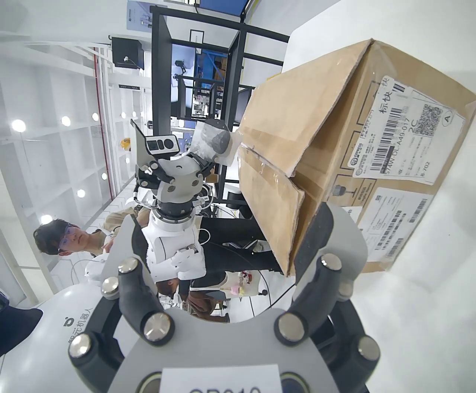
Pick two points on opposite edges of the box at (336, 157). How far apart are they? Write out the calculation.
True span ~ 23.6 cm
Endpoints: (280, 264), (395, 48)
Span in the image = sqrt((395 - 280)**2 + (264 - 48)**2) = 245 px
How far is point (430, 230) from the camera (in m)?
0.204
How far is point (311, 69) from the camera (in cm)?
18.5
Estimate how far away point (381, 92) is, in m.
0.139
